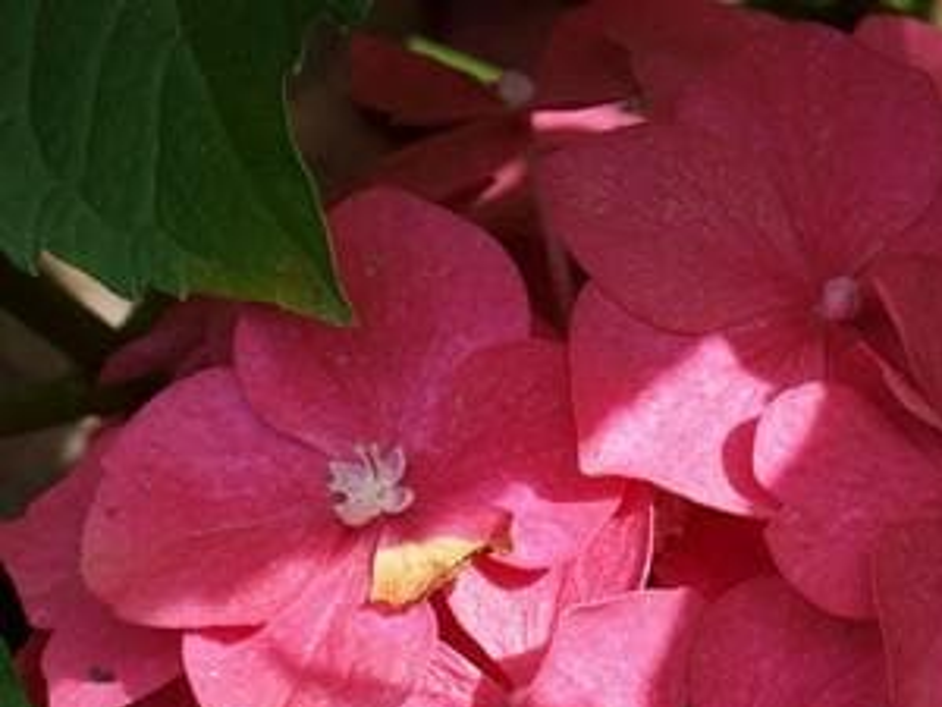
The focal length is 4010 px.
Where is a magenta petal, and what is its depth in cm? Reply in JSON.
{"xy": [390, 331], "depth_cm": 31.4}
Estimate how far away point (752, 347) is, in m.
0.31
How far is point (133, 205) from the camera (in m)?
0.31
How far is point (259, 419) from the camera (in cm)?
31.3
